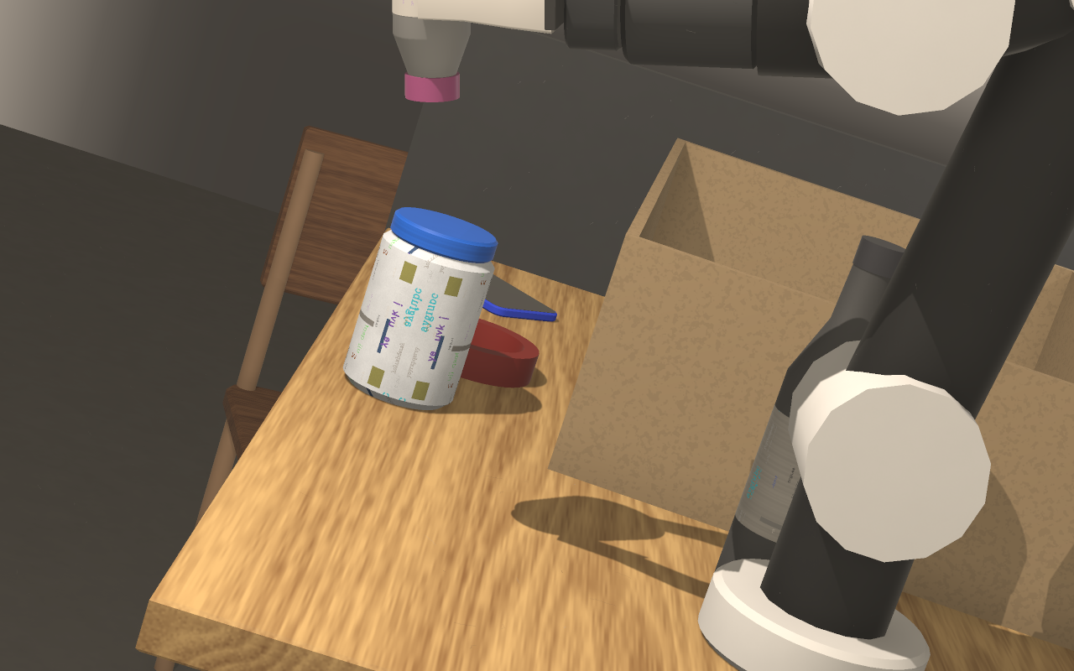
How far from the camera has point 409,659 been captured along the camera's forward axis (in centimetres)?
97.8

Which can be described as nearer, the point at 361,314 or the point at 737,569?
the point at 737,569

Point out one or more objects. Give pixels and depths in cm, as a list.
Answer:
- jar (420, 309): 135.3 cm

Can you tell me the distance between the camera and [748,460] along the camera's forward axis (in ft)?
4.351

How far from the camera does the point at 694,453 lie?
133.0 centimetres

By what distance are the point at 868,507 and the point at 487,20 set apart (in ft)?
1.081

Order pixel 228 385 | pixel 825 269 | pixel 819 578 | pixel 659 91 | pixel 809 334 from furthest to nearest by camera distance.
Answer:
pixel 228 385
pixel 659 91
pixel 825 269
pixel 809 334
pixel 819 578

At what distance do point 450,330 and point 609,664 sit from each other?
37.3cm

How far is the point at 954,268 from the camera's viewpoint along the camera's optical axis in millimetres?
1056

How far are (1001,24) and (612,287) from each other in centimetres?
40.3

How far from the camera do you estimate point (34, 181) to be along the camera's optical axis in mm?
5563

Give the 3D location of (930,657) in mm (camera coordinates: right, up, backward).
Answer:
(243, -199, -1223)

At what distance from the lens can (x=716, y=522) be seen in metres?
1.338

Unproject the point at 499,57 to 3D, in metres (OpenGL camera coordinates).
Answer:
(-0.038, 0.285, -2.032)

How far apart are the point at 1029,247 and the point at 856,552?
0.188m

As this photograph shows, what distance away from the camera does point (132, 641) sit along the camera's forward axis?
3.022m

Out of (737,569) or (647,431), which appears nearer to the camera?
(737,569)

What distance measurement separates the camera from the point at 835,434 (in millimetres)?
1059
